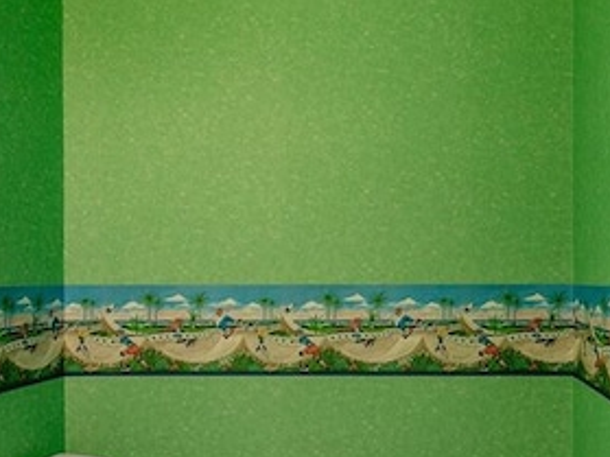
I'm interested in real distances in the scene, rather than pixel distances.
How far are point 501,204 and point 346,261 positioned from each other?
0.48 meters

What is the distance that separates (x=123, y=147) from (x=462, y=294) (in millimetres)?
1058

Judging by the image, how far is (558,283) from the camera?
215 centimetres

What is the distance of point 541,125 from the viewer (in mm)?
2185

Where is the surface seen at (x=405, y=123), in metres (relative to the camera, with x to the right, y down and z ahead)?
(0.29, -0.30, 2.23)

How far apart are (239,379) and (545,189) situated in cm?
104

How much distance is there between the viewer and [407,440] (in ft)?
7.06

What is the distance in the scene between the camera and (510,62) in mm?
2211

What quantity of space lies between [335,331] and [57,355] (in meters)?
0.80

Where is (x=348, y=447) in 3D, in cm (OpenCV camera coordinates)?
(13, 63, 217)

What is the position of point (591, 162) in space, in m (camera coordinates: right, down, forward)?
(0.74, -0.17, 1.93)

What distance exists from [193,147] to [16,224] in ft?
1.69

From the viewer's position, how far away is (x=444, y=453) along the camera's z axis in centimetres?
213

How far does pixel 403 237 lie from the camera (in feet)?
7.26

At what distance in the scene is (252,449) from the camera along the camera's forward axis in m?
2.21

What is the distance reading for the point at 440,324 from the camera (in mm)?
2185

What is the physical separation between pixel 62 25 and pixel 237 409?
120cm

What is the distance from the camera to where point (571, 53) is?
2186 mm
